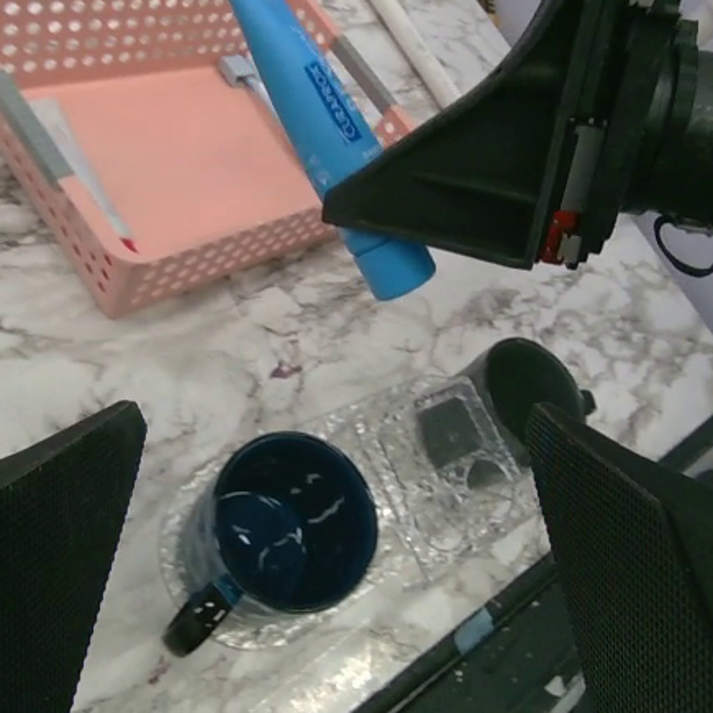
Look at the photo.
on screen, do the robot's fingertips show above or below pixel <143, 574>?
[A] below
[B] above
[B]

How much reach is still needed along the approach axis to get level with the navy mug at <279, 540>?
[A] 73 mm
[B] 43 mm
[A]

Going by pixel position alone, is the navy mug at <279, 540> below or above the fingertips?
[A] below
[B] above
[A]

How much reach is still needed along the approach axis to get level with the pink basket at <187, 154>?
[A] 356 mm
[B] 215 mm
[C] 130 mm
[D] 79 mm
[A]

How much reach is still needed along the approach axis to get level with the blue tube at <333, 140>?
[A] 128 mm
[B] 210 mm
[A]

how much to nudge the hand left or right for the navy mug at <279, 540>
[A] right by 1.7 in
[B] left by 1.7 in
[B]

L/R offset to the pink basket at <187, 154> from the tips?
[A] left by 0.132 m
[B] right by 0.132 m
[A]

